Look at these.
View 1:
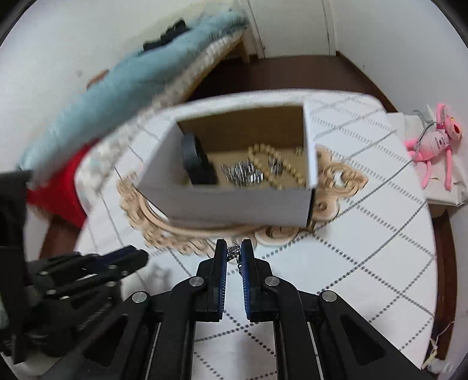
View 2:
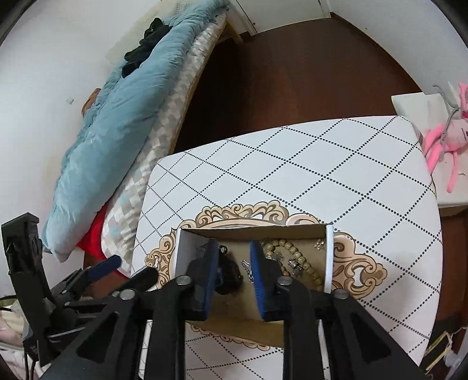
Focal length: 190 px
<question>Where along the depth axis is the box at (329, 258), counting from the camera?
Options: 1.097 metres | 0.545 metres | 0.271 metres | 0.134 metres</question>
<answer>0.134 metres</answer>
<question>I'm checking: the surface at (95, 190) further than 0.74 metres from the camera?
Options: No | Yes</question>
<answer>No</answer>
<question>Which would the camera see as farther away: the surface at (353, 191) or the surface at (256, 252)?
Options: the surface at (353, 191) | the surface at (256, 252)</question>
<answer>the surface at (353, 191)</answer>
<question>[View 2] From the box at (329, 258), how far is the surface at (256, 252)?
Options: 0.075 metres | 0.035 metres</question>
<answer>0.075 metres</answer>
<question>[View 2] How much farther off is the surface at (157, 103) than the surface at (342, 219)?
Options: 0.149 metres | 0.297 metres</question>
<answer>0.297 metres</answer>
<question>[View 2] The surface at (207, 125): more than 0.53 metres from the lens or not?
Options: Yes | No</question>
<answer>Yes</answer>
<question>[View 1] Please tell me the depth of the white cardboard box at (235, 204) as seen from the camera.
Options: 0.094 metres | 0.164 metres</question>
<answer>0.164 metres</answer>
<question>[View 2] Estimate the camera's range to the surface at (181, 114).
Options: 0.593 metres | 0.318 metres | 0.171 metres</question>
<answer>0.593 metres</answer>
